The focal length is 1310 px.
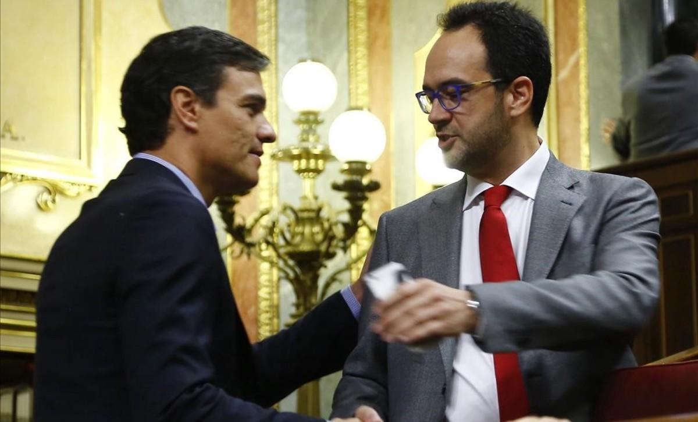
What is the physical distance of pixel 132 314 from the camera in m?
2.44

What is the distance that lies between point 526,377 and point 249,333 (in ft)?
13.6

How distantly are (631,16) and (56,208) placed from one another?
337cm

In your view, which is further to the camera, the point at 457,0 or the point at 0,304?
the point at 457,0

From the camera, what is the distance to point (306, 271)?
600 cm

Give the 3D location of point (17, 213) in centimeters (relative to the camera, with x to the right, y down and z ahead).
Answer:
(-150, 1, 591)

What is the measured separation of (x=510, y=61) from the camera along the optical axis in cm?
299

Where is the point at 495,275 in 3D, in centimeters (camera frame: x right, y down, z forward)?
(31, 13, 272)

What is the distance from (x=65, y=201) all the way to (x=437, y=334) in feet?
13.2

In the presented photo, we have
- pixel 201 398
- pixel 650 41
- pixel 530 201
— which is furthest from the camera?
pixel 650 41

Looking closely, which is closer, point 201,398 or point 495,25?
point 201,398

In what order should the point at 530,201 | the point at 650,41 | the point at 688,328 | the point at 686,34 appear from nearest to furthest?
the point at 530,201 < the point at 688,328 < the point at 686,34 < the point at 650,41

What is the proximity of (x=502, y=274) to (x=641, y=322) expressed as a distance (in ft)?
1.03

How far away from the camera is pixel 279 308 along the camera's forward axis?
6.80 m

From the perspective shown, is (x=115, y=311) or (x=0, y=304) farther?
(x=0, y=304)

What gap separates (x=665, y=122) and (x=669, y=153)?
832 mm

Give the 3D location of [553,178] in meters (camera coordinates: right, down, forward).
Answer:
(0.45, -0.07, 2.85)

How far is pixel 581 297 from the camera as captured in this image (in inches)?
97.0

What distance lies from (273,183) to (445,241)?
4.08 meters

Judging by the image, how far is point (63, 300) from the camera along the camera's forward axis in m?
2.57

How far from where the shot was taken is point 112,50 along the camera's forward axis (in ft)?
20.7

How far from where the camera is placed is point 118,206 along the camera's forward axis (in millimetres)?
2570

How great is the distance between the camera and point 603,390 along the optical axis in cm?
258
